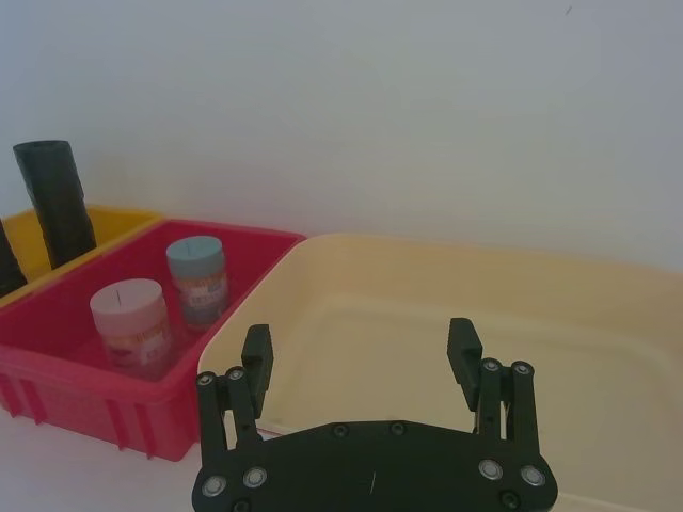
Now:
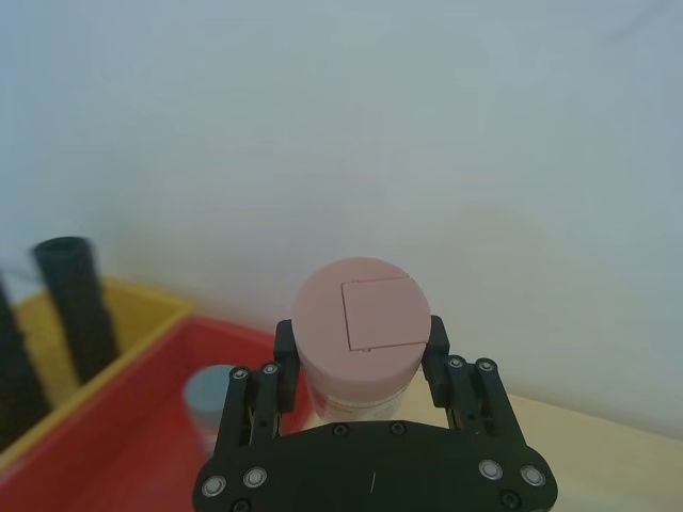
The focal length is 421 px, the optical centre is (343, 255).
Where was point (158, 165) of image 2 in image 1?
[128, 82]
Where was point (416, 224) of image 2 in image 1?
[359, 96]
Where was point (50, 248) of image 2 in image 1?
[30, 145]
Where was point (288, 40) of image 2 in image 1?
out of view
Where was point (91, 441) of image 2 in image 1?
[78, 310]
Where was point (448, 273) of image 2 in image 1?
[390, 139]
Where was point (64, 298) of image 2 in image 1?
[46, 190]
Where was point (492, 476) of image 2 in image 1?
on the gripper
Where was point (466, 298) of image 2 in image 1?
[408, 160]
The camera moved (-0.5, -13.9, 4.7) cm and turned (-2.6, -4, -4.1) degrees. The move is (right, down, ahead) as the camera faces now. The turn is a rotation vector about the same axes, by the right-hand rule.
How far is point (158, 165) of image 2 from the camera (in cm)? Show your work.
In image 1: (128, 82)
Lens distortion: small
With the camera's turn undone = (128, 82) rotated by (2.6, 4, 4.1) degrees = (173, 51)
Shift in y = 51 − 165 = -114 px
Pixels from centre = 51 − 255 = -204 px
Depth = (focal length × move down − pixels from centre × move ahead) ÷ shift = (421 × (-13.9) − (-204) × 4.7) ÷ (-114) = (-5851.9 − (-958.8)) ÷ (-114) = -4893.1 ÷ (-114) = 42.9 cm
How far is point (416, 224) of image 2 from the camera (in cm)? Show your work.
In image 1: (359, 96)
Lens distortion: small
With the camera's turn undone = (359, 96) rotated by (2.6, 4, 4.1) degrees = (401, 75)
Shift in y = 75 − 224 = -149 px
Pixels from centre = 75 − 255 = -180 px
Depth = (focal length × move down − pixels from centre × move ahead) ÷ shift = (421 × (-13.9) − (-180) × 4.7) ÷ (-149) = (-5851.9 − (-846)) ÷ (-149) = -5005.9 ÷ (-149) = 33.6 cm
